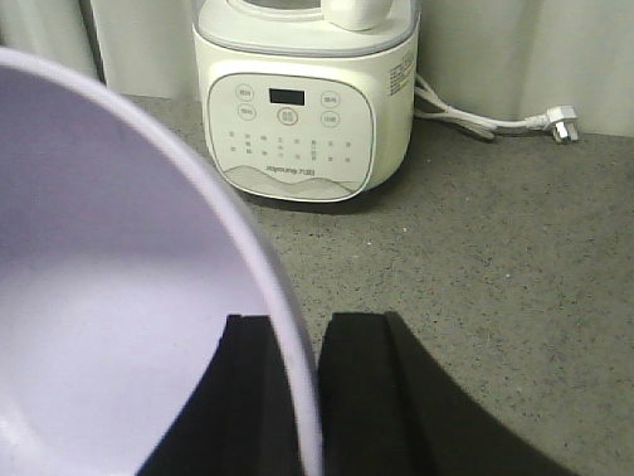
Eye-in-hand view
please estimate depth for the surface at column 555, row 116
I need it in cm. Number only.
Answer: 66.8
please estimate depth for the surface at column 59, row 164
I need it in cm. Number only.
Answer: 13.6
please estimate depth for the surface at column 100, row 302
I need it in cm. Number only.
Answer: 15.7
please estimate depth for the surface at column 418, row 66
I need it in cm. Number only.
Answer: 69.4
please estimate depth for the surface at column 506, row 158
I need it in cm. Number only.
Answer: 66.3
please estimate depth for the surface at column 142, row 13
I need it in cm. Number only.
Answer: 70.3
